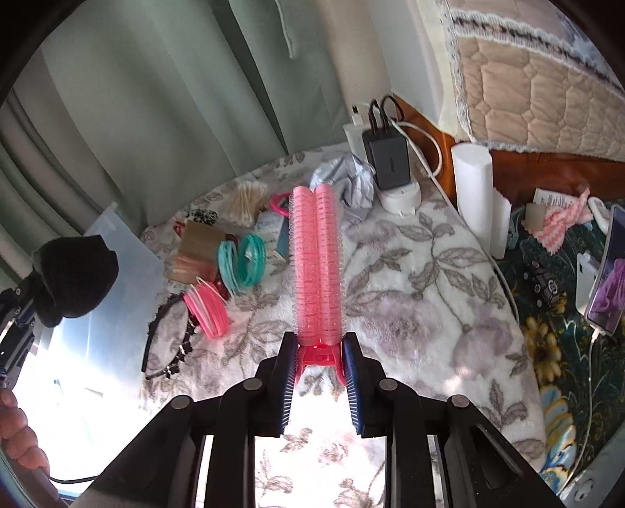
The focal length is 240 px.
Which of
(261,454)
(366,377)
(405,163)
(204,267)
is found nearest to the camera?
(366,377)

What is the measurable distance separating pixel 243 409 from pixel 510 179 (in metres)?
0.361

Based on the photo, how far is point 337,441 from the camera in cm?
16.3

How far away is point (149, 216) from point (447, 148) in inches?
24.52

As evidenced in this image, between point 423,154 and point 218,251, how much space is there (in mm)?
291

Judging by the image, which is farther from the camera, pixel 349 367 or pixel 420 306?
pixel 420 306

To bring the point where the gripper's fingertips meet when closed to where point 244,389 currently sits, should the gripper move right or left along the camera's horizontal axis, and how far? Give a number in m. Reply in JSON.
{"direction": "left", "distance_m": 0.026}

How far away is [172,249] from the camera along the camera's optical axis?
413mm

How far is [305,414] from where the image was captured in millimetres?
184

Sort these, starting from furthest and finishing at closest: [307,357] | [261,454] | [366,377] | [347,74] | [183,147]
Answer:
[183,147] → [347,74] → [261,454] → [307,357] → [366,377]

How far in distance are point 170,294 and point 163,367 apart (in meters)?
0.125

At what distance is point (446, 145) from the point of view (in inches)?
8.22

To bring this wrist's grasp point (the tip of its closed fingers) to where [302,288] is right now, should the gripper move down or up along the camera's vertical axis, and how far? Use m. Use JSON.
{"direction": "up", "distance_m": 0.030}

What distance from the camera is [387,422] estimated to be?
64mm

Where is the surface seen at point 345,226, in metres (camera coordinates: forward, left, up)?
(0.282, -0.035, 0.059)

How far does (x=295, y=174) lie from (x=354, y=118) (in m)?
0.154

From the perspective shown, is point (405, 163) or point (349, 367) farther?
point (405, 163)

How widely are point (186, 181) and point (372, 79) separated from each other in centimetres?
40.7

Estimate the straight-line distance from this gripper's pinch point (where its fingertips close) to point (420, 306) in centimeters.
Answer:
11.9

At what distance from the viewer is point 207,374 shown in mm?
238

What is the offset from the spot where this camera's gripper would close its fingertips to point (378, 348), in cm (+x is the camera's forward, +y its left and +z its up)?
(6.7, -5.2, -2.7)

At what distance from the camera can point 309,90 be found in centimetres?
30.9

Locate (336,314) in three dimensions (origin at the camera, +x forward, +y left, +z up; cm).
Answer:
(11.5, -1.0, -1.9)

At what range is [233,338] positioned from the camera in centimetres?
25.2

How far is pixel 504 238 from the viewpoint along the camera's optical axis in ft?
0.745

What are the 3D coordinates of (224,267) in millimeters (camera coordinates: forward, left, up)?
(257, 104, 9)

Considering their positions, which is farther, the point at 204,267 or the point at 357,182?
the point at 204,267
